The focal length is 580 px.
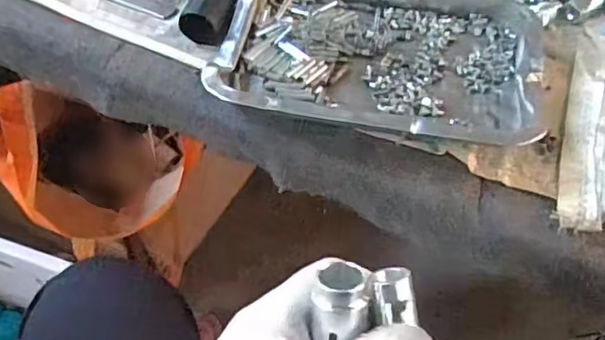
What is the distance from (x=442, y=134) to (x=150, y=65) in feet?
0.800

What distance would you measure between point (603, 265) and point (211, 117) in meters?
0.307

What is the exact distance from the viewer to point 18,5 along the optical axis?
529 millimetres

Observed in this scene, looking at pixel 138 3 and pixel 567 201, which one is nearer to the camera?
pixel 567 201

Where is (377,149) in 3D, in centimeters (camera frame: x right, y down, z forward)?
(5.6, -1.5, 43.0)

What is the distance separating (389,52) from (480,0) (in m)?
0.110

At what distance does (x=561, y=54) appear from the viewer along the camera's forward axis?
0.516 m

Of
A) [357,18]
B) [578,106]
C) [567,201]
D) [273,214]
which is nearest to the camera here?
[567,201]

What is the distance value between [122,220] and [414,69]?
1.662 feet

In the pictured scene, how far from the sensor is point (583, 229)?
385 millimetres

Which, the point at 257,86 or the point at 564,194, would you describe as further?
the point at 257,86

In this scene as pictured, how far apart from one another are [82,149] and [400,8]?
0.615 m

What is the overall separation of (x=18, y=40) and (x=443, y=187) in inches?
15.38

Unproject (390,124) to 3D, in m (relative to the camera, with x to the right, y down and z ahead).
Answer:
(0.063, -0.032, 0.411)

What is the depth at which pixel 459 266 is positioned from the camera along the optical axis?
0.419 metres

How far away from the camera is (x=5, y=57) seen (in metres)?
0.548

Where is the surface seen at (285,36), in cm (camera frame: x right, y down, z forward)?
(-1.4, -11.1, 49.1)

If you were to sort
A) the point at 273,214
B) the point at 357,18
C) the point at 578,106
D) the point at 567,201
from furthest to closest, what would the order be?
the point at 273,214
the point at 357,18
the point at 578,106
the point at 567,201

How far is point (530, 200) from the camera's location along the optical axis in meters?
0.407

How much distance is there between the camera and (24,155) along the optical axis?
744 millimetres

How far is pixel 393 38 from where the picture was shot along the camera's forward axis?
506mm

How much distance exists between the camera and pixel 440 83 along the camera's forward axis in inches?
18.61

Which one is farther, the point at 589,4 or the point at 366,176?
the point at 589,4
